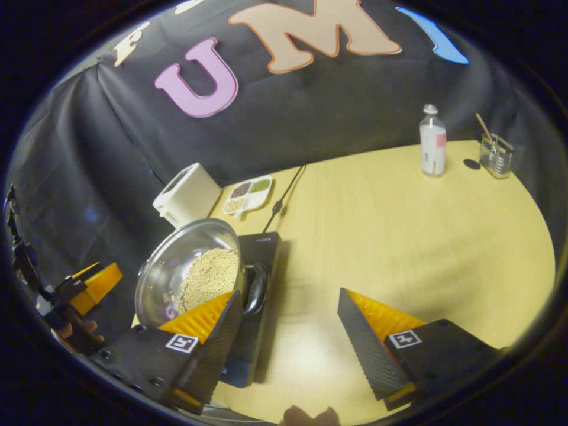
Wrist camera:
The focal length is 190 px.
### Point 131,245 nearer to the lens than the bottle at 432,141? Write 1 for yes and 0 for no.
0

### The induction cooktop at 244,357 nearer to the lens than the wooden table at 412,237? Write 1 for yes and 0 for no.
1

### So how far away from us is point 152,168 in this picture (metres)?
It's roughly 0.687 m from the lens.

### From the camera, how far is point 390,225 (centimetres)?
About 32.9 cm.

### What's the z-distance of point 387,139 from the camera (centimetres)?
48.8 cm.

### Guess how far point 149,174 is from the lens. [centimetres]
Estimated at 68.6 cm.

